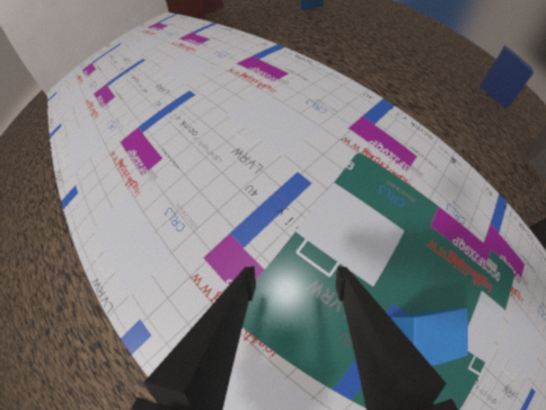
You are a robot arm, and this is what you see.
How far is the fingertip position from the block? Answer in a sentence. The distance from the fingertips to the block is 160 mm.
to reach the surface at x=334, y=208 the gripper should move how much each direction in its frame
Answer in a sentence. The displacement from the fingertips to the surface at x=334, y=208 in the end-effector frame is 48 mm right, 7 mm up and 161 mm forward.
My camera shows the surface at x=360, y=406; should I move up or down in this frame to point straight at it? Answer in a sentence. As shown by the wrist cam, the gripper reaches the surface at x=360, y=406 in aim by moving down.
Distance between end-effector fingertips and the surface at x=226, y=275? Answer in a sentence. The surface at x=226, y=275 lies roughly 145 mm from the fingertips.
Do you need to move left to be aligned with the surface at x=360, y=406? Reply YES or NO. NO
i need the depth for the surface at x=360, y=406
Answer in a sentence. The surface at x=360, y=406 sits 196 mm from the camera.
